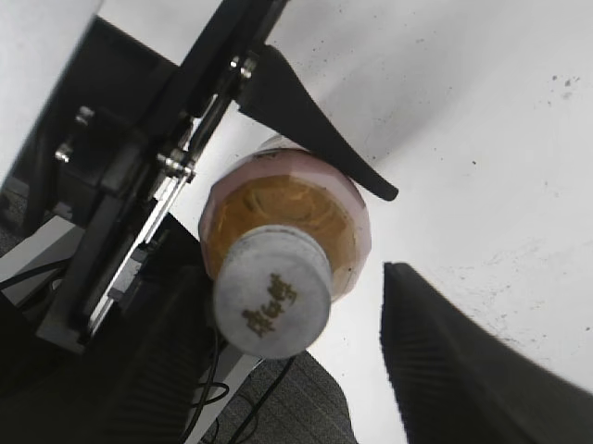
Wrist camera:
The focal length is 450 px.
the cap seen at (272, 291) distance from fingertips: 1.3 centimeters
